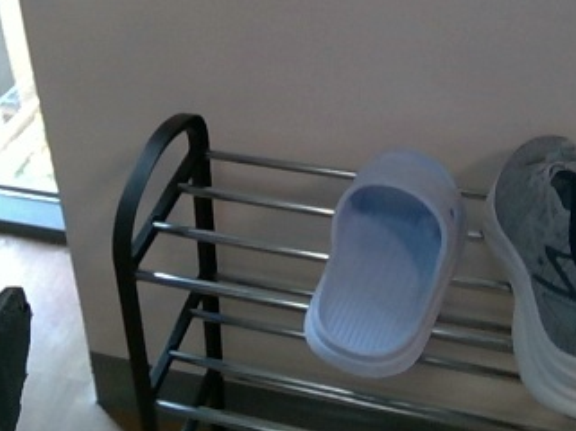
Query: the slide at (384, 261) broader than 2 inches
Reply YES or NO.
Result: YES
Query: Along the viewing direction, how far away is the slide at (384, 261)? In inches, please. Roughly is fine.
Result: 21 inches
